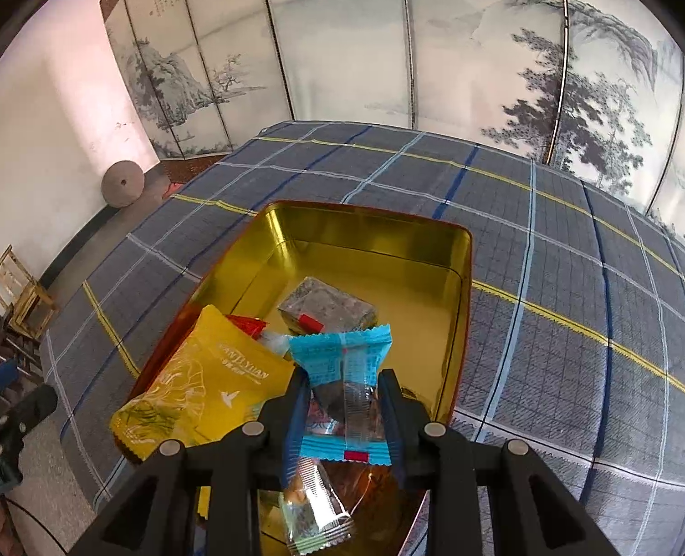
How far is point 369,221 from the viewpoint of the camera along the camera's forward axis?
222 mm

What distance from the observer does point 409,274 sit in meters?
0.228

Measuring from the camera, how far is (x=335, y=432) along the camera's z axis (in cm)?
9.7

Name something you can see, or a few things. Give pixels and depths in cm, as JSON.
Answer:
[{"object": "blue-wrapped snack", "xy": [343, 383], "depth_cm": 9.8}, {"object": "yellow pouch", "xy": [207, 387], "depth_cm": 11.5}, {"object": "gold-lined tin", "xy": [375, 228], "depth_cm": 22.6}]

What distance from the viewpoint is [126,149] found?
194.6 cm

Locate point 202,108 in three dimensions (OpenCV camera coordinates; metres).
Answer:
(-0.748, -0.941, 1.181)

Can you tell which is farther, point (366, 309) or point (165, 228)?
point (165, 228)

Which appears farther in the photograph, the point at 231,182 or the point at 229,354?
the point at 231,182

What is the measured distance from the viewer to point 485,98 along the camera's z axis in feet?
2.182

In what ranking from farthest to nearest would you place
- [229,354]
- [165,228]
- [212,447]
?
1. [165,228]
2. [229,354]
3. [212,447]

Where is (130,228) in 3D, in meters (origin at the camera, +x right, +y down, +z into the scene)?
(-1.686, -0.436, 1.746)

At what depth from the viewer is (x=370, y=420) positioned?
0.093 m

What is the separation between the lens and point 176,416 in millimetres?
102

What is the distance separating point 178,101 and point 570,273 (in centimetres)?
184.2

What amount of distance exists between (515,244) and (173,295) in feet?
1.152

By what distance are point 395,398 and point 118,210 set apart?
10.128 ft

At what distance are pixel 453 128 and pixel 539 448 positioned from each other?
96.7 cm

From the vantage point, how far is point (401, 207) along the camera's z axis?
29.6cm
